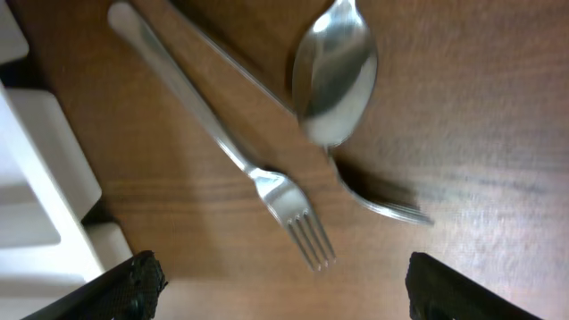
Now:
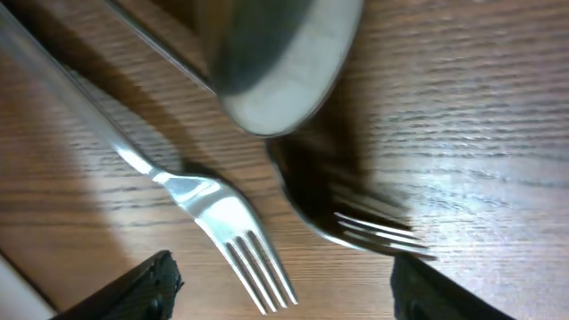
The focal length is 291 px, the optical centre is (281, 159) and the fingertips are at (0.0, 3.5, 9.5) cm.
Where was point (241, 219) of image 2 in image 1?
[300, 207]
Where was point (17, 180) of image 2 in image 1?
[154, 177]
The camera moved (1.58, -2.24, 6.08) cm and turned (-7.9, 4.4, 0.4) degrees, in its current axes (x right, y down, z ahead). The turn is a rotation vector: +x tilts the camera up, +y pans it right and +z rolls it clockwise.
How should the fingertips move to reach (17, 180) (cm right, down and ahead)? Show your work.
Same point in image 1: (154, 177)
Lens distortion: small
With the camera's turn undone = (154, 177) rotated by (7.9, -4.4, -0.4) degrees = (126, 138)
Disparity in x = 126 - 17 = 109 px
Pixels from centre = 126 - 281 = -155 px
Depth = (focal length * move right - pixels from centre * move ahead) / disparity = (291 * 1.58 - (-155) * 6.08) / 109 = (459.78 - (-942.4)) / 109 = 1402.18 / 109 = 12.9 cm
Right of the camera ~ -11.9 cm
Down from the camera ~ 0.9 cm
From the fingertips = (right, down, depth) - fingertips = (-11.9, 0.9, 12.9) - (0.0, 3.5, 9.5) = (-11.9, -2.6, 3.4) cm
Would the fingertips close on that exact spot? no
